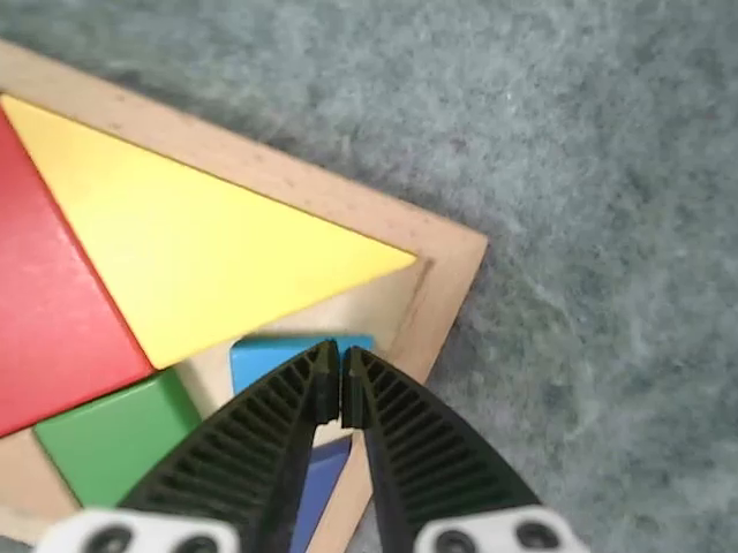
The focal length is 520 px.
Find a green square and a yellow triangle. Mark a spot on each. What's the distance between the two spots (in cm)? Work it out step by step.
Green square: pixel (106, 442), depth ≈ 13.4 cm
Yellow triangle: pixel (203, 259), depth ≈ 12.4 cm
Gap in the image plane ≈ 5.5 cm
Depth gap = 13.4 − 12.4 = 1.0 cm
Total distance = √(gap in the image plane² + depth gap²) = √(5.5² + 1.0²) = 5.6 cm
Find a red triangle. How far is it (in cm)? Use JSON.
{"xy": [70, 350], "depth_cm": 12.8}
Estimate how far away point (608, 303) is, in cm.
13.6
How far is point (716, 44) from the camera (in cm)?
12.2
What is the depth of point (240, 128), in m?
0.124
